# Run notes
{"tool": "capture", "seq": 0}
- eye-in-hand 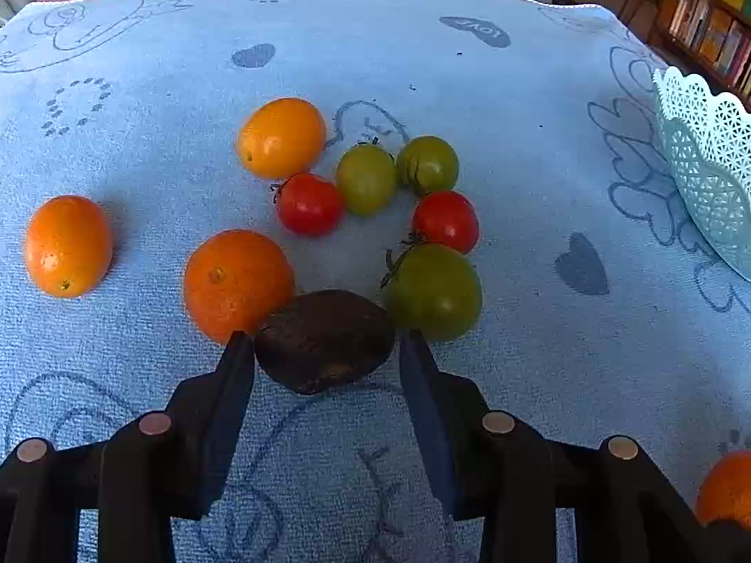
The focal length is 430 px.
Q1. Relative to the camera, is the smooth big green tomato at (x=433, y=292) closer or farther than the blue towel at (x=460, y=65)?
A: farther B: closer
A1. B

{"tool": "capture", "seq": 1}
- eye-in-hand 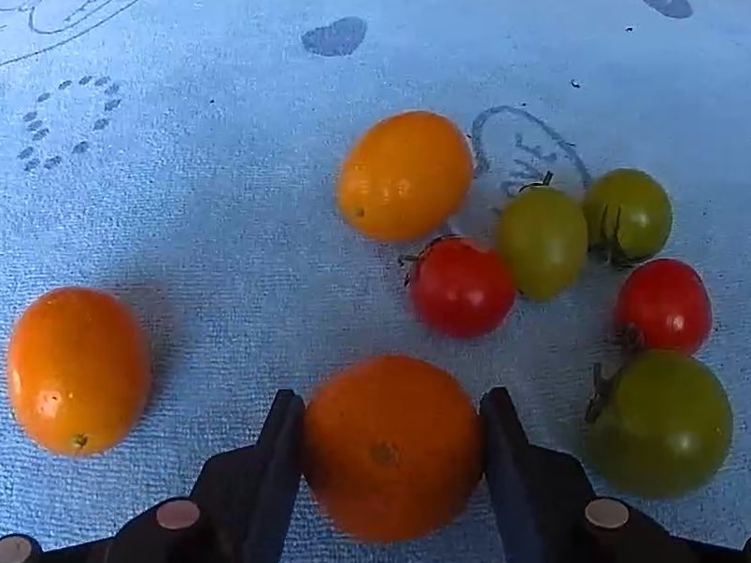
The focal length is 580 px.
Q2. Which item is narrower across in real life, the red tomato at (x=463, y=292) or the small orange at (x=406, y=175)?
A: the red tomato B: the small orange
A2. A

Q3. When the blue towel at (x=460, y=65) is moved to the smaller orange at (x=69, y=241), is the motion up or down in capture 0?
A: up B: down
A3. B

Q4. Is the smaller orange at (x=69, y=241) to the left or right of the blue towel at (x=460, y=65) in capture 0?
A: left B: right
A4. A

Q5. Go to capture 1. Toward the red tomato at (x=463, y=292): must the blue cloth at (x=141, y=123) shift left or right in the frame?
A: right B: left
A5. A

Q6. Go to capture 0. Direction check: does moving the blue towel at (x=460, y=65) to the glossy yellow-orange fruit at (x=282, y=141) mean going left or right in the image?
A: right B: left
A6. B

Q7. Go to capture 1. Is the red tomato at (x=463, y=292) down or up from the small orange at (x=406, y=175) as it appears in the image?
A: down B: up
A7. A

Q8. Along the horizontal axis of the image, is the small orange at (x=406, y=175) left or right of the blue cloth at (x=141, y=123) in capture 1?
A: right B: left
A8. A

